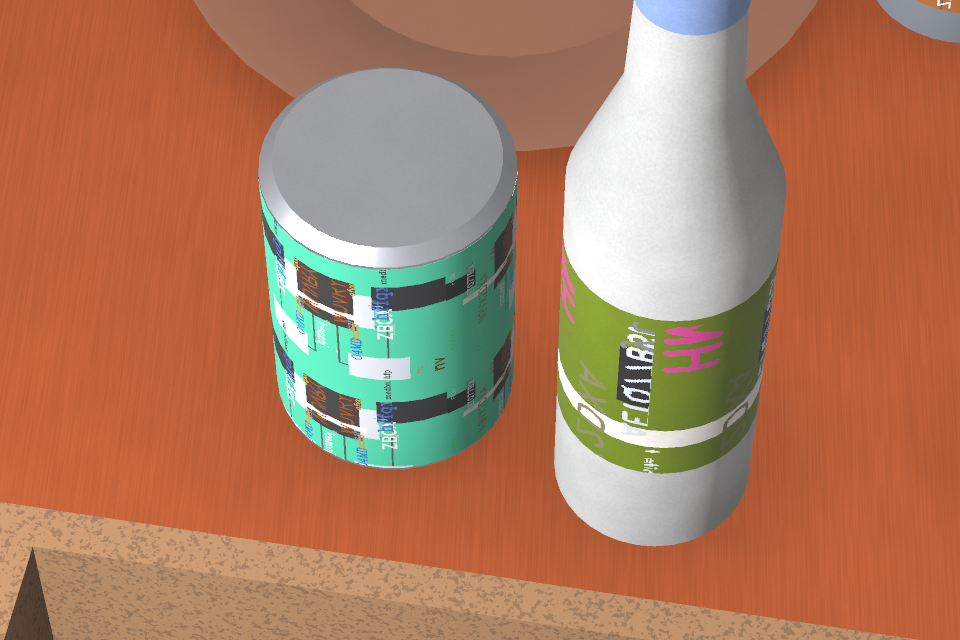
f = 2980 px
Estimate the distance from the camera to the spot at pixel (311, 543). 90.0 cm
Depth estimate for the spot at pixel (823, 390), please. 93.4 cm
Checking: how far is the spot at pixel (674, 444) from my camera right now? 85.5 cm
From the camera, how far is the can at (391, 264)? 82.9 cm
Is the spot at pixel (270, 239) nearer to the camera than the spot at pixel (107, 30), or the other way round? The spot at pixel (270, 239)
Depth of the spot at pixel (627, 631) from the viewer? 74.4 cm
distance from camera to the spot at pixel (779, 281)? 95.9 cm
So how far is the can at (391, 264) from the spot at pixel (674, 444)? 9.9 cm
